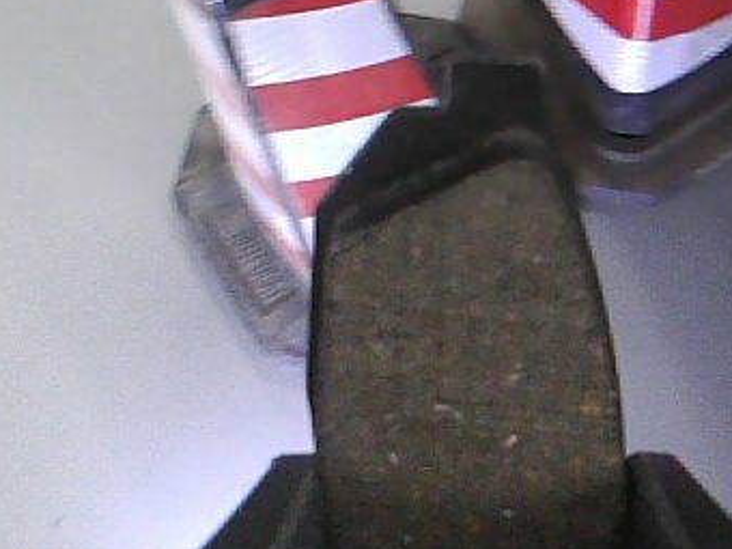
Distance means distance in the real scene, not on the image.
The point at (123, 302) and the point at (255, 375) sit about 17.2 cm from each other.
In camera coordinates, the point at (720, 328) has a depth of 108.1 cm.
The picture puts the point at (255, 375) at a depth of 114.7 cm.
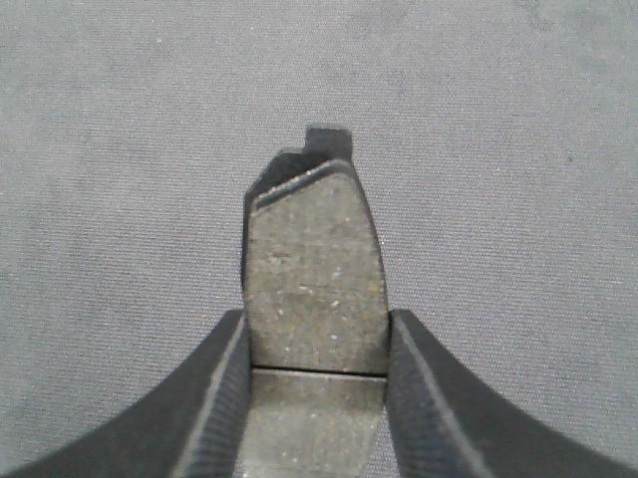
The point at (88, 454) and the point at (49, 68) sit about 38.2 cm from each other.
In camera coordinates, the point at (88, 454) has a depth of 6.6 cm.
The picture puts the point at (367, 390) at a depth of 12.2 cm.
